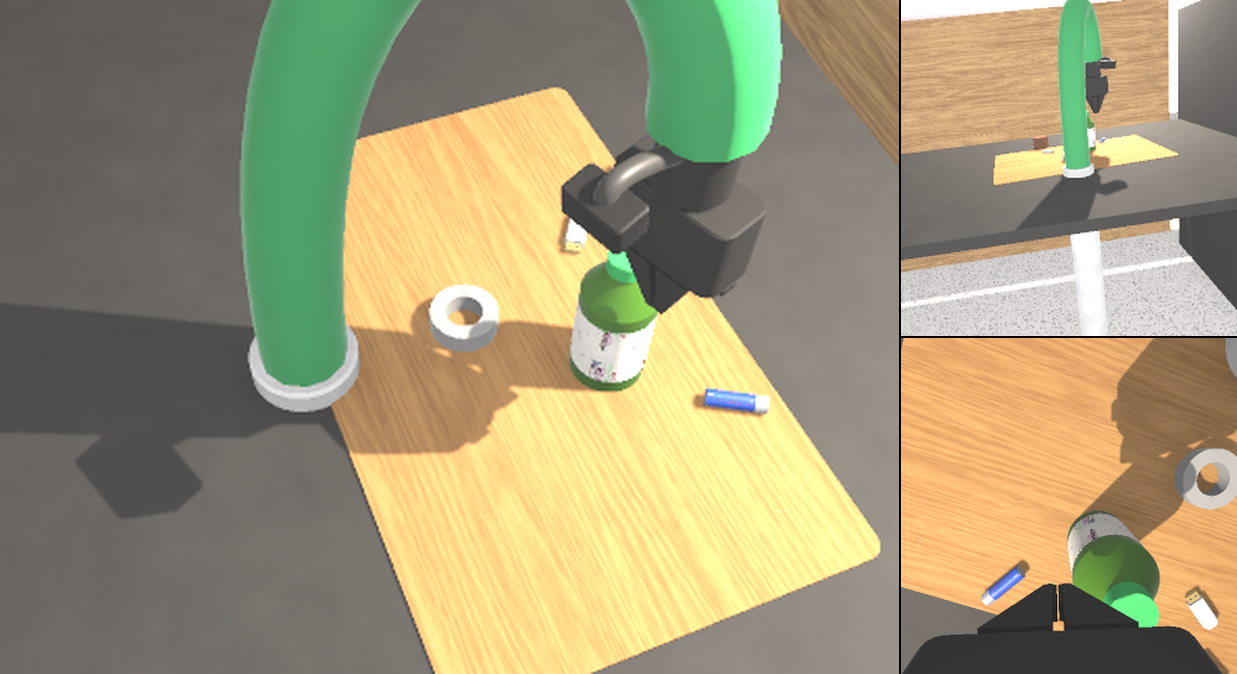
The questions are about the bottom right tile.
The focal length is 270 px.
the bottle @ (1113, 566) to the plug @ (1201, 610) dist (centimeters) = 18.4
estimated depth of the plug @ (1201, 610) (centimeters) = 29.8
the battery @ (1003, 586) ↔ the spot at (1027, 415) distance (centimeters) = 17.3
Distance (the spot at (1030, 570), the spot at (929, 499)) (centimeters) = 12.6
